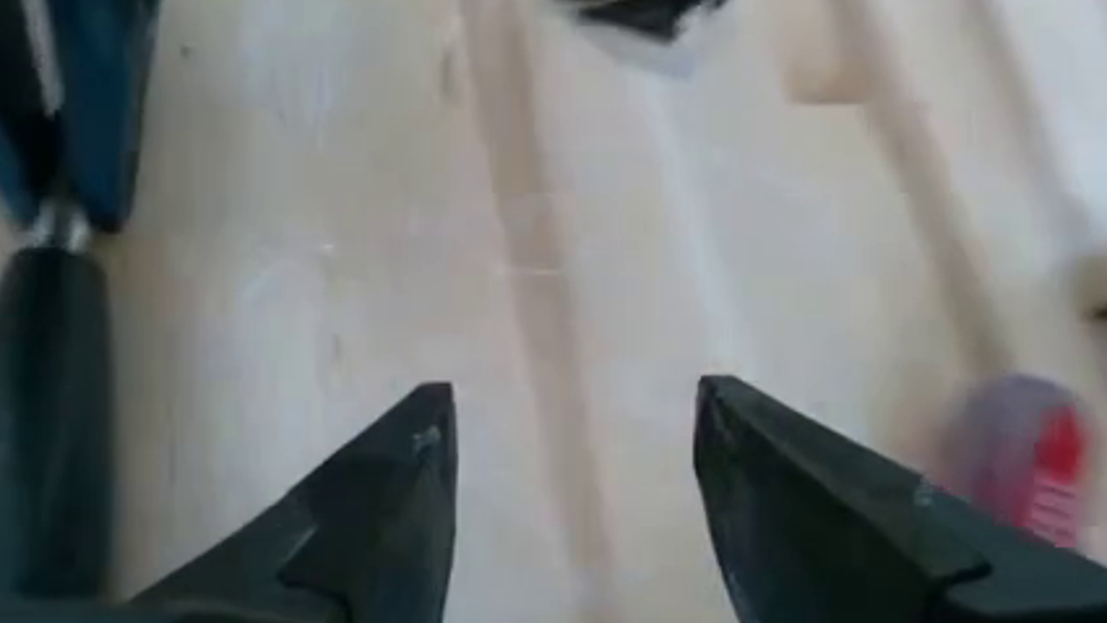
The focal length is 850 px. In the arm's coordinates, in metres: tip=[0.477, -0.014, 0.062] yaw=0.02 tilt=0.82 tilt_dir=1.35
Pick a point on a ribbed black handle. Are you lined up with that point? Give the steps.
Ribbed black handle: at (14, 543)
Spot straight below the gripper: (460, 508)
Error right in the image ≈ -0.071 m
Error up in the image ≈ -0.014 m
Image right, in the arm's axes = (cos(yaw), sin(yaw)) = (cos(0.02), sin(0.02)) = (1.000, 0.020)
Image up, in the arm's axes = (-sin(yaw), cos(yaw)) = (-0.020, 1.000)
Move = error right * image right + error up * image up = -0.071 * (1.000, 0.020) + (-0.014) * (-0.020, 1.000) = (-0.071, -0.015) m
Target = tip + move = (0.477, -0.014) + (-0.071, -0.015) = (0.406, -0.029) m
Distance to move = sqrt((-0.071)^2 + (-0.015)^2) = 0.073 m
Lined up (within 0.02 m)? 0.073 >= 0.02, so no
